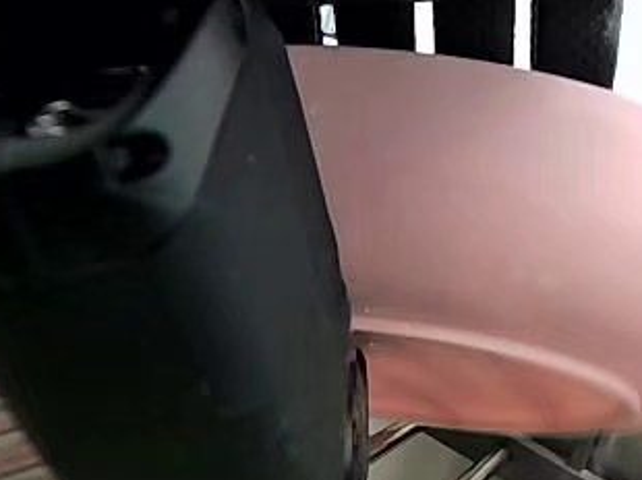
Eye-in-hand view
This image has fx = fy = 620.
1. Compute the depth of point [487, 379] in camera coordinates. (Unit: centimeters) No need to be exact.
10 cm
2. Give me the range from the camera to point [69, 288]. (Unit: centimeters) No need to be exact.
5 cm
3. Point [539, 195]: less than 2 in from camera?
no
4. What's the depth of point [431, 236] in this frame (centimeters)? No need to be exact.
8 cm
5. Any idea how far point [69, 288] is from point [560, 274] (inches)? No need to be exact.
2 in
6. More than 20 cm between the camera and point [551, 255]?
no
